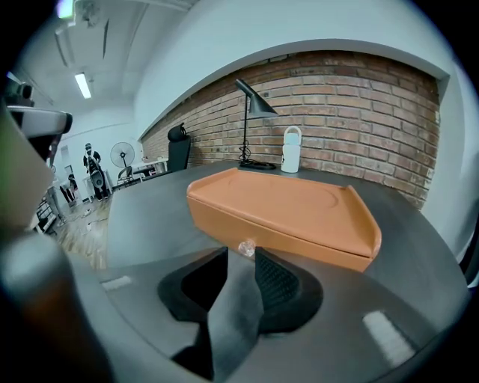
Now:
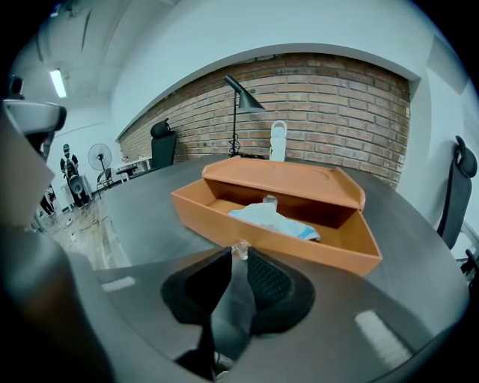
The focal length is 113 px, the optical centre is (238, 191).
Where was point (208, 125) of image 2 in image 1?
[221, 130]
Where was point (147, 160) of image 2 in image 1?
[165, 162]
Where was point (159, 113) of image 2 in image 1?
[177, 117]
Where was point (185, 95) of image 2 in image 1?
[200, 100]
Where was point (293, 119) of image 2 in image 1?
[310, 124]
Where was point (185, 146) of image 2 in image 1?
[199, 150]
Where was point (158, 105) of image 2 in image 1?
[176, 110]
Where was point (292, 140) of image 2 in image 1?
[308, 147]
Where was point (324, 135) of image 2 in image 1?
[344, 142]
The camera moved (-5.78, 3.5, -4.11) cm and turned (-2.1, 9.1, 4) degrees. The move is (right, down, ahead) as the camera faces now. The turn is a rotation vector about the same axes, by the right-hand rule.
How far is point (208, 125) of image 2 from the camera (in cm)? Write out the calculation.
Same point in image 1: (221, 130)
Lens distortion: too large to triangulate
Depth by eye ≈ 87.3 cm
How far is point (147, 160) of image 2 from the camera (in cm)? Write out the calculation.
Same point in image 1: (165, 162)
Lens distortion: too large to triangulate
Depth by eye ≈ 141.4 cm
